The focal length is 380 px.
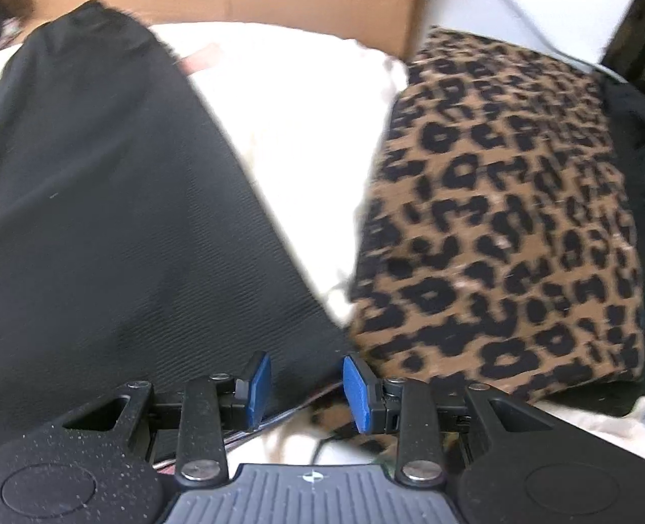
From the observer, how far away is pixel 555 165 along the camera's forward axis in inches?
8.02

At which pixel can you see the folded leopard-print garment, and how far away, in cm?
(506,243), 18.7 cm

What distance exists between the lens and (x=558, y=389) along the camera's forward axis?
164 mm

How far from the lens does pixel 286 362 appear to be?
0.592 feet

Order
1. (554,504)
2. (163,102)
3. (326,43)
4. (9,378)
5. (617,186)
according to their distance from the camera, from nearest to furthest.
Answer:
(554,504), (9,378), (617,186), (163,102), (326,43)

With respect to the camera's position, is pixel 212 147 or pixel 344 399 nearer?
pixel 344 399

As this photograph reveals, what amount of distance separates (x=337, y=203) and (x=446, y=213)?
85 mm

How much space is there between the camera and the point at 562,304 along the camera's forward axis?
0.605 ft

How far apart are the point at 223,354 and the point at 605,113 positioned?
386 mm

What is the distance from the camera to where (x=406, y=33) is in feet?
1.09

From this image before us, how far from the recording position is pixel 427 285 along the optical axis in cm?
19.6

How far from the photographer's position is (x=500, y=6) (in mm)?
279

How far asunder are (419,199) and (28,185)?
0.957ft

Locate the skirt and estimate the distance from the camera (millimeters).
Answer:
[91,212], 226 millimeters

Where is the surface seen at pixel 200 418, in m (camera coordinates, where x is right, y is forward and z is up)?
(-0.026, 0.072, -0.033)

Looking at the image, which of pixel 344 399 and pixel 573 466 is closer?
pixel 573 466

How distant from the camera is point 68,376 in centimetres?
17.3

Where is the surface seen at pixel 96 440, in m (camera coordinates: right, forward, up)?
(-0.045, 0.059, -0.035)

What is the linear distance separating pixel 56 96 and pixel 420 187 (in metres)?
0.34
